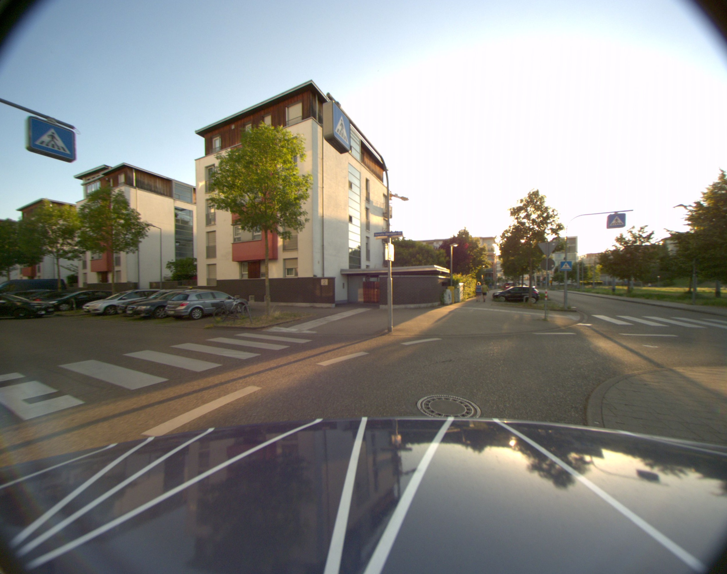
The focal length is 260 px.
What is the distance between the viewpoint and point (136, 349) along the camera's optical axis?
290 inches

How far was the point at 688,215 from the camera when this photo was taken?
1806 cm

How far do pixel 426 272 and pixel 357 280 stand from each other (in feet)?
19.4

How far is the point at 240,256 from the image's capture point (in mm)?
19100

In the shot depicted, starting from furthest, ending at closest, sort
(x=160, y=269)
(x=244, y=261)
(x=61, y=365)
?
1. (x=160, y=269)
2. (x=244, y=261)
3. (x=61, y=365)

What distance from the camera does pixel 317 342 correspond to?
819cm

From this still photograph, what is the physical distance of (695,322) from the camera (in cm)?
1232

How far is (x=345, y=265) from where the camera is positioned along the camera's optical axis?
2056 centimetres

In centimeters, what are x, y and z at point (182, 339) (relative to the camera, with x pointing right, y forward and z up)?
(-630, 881, -172)

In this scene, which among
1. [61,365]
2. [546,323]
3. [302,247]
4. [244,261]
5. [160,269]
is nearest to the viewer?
[61,365]

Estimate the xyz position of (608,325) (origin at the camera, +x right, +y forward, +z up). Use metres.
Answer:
(11.23, 11.78, -1.63)

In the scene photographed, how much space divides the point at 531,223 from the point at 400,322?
11681 mm

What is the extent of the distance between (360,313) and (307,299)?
15.2 ft

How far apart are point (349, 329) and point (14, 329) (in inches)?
598

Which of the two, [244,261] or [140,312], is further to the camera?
[244,261]

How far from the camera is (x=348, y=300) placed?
823 inches

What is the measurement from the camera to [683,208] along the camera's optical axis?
59.6 ft

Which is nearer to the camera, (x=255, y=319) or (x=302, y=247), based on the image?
(x=255, y=319)

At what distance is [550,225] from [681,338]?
915 centimetres

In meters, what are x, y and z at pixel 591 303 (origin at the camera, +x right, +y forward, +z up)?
(20.02, 22.60, -1.25)

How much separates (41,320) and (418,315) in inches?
847

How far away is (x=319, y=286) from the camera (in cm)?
1662

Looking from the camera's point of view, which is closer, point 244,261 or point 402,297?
point 402,297
